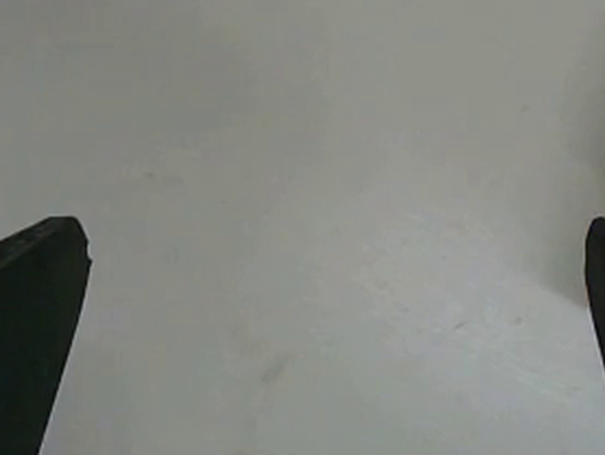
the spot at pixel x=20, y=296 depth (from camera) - 5.0 inches
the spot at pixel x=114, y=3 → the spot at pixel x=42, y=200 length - 3.6 inches
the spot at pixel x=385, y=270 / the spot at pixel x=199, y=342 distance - 3.3 inches
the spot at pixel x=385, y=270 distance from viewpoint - 14.8 inches
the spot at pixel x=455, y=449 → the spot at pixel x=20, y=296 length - 11.0 inches
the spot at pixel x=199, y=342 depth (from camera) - 14.1 inches
